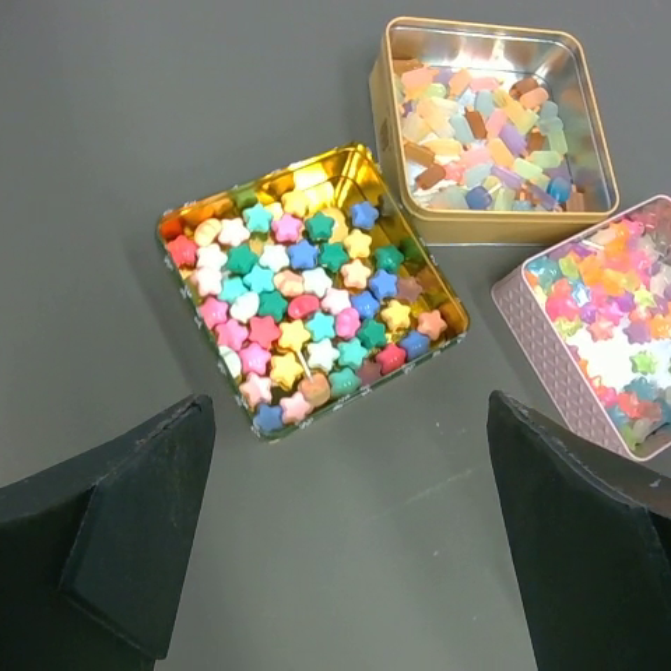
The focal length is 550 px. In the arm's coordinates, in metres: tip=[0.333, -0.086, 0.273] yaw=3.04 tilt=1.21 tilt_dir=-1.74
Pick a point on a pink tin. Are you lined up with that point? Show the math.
Pink tin: at (668, 229)
Spot straight below the gripper: (288, 479)
Error right in the image ≈ 0.323 m
Error up in the image ≈ 0.215 m
Image right, in the arm's axes = (cos(yaw), sin(yaw)) = (cos(3.04), sin(3.04)) = (-0.995, 0.101)
Image up, in the arm's axes = (-sin(yaw), cos(yaw)) = (-0.101, -0.995)
Move = error right × image right + error up × image up = 0.323 × (-0.995, 0.101) + 0.215 × (-0.101, -0.995) = (-0.343, -0.181) m
Goal = tip + move = (0.333, -0.086) + (-0.343, -0.181) = (-0.010, -0.267) m
Length of the move = √((-0.343)² + (-0.181)²) = 0.388 m
Lined up (within 0.02 m)? 0.388 ≥ 0.02, so no
